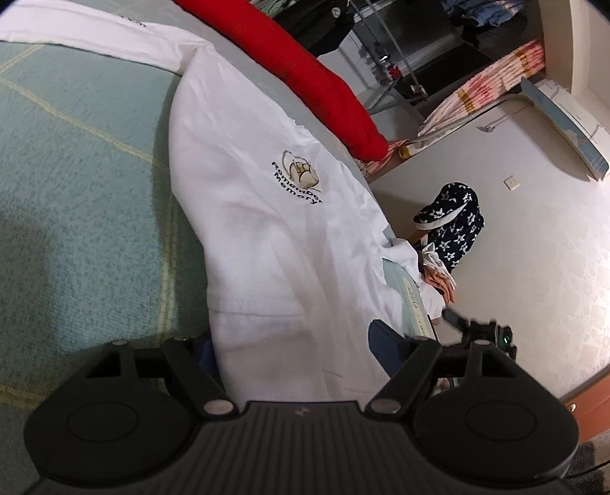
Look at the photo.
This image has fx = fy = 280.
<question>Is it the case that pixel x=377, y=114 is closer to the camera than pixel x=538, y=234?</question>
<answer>no</answer>
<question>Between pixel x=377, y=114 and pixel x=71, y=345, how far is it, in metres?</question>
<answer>approximately 2.59 m</answer>
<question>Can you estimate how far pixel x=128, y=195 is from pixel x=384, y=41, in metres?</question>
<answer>approximately 2.61 m</answer>
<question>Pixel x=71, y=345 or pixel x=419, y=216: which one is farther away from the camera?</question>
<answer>pixel x=419, y=216</answer>
